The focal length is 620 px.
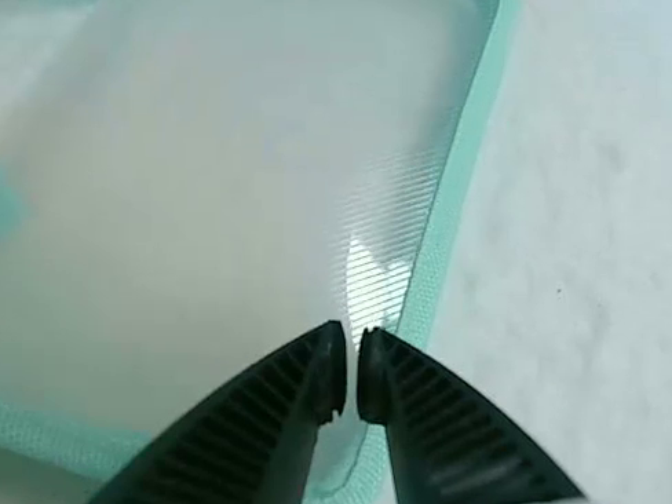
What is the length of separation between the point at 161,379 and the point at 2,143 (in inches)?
3.48

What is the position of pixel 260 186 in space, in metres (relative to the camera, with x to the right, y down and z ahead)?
(-0.024, -0.021, 0.200)

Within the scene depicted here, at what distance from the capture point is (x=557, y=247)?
0.202 metres

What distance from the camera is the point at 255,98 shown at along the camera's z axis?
21.4 centimetres

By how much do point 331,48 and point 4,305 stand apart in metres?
0.134

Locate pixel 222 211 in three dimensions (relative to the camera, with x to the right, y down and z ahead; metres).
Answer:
(-0.035, -0.013, 0.196)

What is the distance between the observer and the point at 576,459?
17.5 cm

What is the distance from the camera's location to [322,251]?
0.635 ft

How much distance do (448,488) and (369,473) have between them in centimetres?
8.4

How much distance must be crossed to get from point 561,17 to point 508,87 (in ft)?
0.153

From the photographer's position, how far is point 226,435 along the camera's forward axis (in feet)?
0.329

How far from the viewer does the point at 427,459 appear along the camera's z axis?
93mm

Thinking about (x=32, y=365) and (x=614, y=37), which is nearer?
(x=32, y=365)

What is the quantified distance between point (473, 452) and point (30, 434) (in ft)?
0.396

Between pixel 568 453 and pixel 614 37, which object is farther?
pixel 614 37

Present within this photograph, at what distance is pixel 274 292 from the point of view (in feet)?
0.614

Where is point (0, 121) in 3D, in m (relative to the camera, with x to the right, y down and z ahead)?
(-0.102, -0.040, 0.200)

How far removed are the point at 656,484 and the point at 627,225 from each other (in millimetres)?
84

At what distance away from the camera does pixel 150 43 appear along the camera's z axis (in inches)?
8.64

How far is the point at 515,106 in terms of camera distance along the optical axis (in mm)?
225
